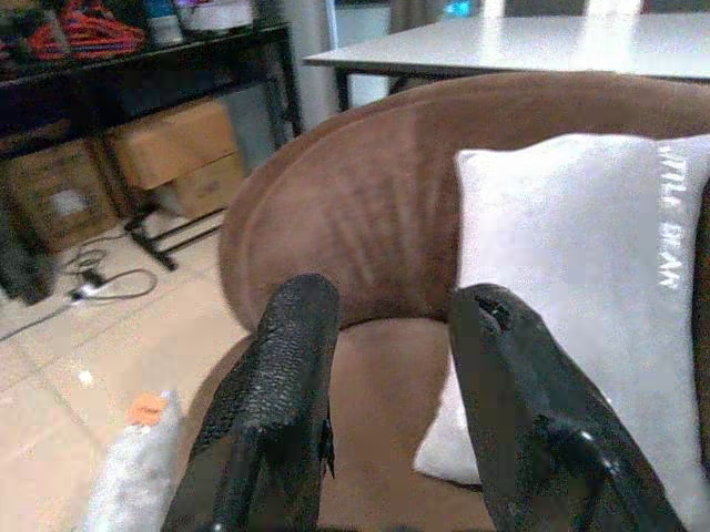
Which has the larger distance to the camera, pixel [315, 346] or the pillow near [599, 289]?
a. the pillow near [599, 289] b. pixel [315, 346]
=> a. the pillow near [599, 289]
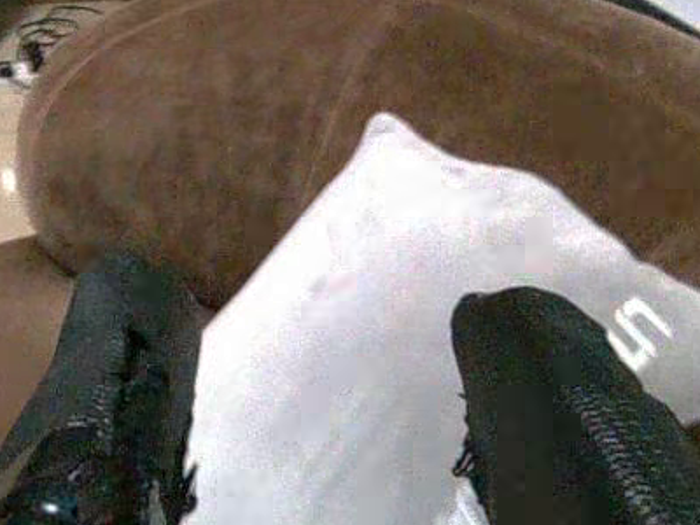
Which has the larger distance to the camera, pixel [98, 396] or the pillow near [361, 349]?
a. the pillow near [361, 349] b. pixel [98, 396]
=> a. the pillow near [361, 349]
